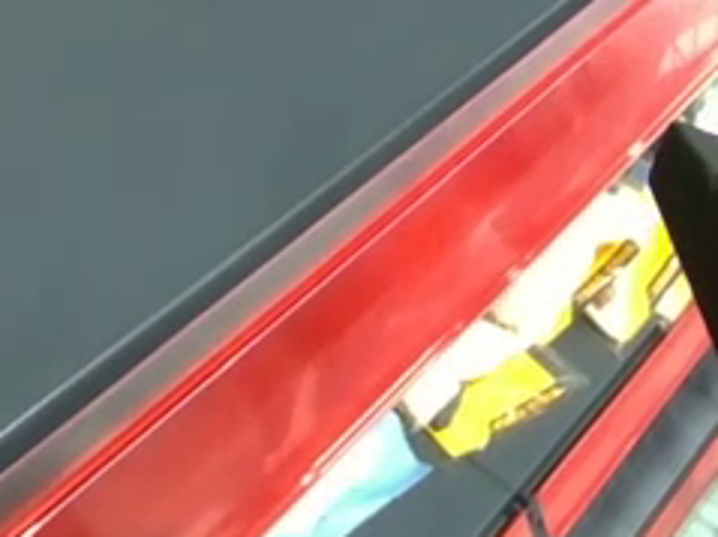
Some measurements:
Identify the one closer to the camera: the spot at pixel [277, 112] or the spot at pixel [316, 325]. The spot at pixel [316, 325].
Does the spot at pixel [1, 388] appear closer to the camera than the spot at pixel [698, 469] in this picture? Yes.
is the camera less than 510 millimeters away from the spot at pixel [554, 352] No.
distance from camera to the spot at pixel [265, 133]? 226 millimeters.
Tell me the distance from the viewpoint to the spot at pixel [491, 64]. 249 millimeters.
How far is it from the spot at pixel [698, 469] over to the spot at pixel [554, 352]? 432 millimeters.
